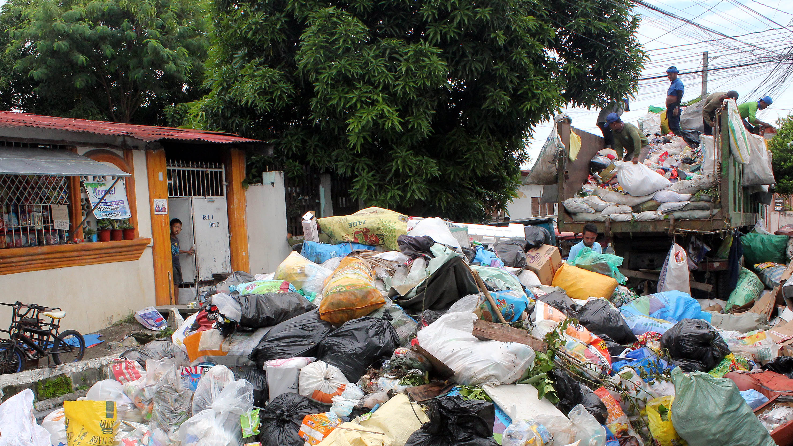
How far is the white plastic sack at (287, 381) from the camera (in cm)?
425.4
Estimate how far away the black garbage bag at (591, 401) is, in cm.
408.2
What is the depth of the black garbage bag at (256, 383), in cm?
453.9
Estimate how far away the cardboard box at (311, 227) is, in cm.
764.5
